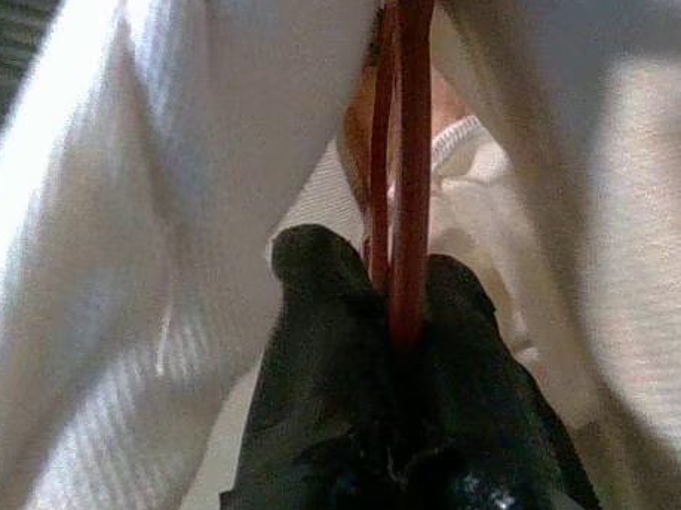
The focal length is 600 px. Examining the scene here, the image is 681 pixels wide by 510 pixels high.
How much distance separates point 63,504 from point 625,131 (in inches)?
3.13

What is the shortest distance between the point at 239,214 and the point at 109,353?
0.02m

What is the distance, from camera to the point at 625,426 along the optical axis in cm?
8.3

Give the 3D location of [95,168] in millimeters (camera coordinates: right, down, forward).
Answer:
(-25, -9, 60)

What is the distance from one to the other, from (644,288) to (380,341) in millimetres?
35

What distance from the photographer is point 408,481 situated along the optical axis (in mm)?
62

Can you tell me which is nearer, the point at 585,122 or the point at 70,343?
the point at 70,343

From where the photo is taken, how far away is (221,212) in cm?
6.6

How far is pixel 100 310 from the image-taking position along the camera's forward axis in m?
0.06

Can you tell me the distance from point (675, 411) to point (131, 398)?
0.212 ft

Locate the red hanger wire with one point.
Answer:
[410, 146]

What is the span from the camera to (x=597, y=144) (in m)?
0.08

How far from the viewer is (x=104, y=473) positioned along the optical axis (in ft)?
0.21

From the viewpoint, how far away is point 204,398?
0.220 ft

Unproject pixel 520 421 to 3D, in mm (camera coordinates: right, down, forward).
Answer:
(19, 17, 64)

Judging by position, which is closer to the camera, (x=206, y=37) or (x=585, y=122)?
(x=206, y=37)

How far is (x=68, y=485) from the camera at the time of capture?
0.06m
